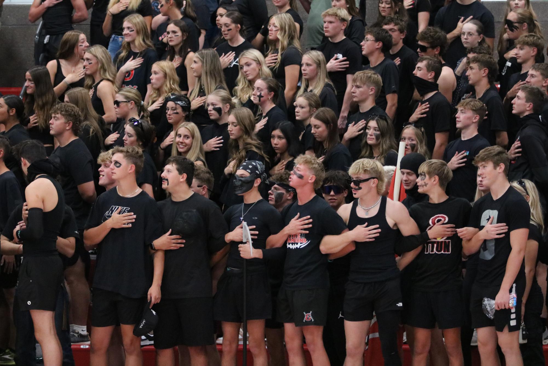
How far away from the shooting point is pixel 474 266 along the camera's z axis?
12312mm

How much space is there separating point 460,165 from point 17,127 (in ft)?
15.2

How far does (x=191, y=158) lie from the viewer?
1530 cm

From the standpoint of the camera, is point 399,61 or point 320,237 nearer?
point 320,237

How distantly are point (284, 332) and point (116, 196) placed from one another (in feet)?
5.93

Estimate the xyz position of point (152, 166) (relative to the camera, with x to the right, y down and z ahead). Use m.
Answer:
(-1.14, -0.15, 14.61)

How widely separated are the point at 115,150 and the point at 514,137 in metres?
5.24

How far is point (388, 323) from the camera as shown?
39.1 ft

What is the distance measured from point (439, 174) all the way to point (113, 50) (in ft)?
30.2

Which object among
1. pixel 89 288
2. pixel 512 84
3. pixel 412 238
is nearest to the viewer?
pixel 412 238

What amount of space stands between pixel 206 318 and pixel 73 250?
4.39 ft

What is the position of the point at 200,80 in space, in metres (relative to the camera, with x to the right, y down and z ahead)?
(-0.83, -1.15, 17.47)

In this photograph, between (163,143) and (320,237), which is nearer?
(320,237)

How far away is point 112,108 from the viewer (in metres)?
17.0

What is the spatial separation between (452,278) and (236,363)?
204cm

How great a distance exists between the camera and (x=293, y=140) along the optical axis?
1490 centimetres

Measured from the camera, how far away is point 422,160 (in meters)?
13.4

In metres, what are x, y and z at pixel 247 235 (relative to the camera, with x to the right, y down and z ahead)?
(-0.20, 0.40, 11.84)

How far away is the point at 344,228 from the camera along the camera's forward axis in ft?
39.9

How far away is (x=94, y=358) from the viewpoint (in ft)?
40.7

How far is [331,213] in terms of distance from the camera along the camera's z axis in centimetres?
1226

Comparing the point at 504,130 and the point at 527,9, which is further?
the point at 527,9

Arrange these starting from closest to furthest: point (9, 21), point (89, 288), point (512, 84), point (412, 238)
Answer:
1. point (412, 238)
2. point (89, 288)
3. point (512, 84)
4. point (9, 21)
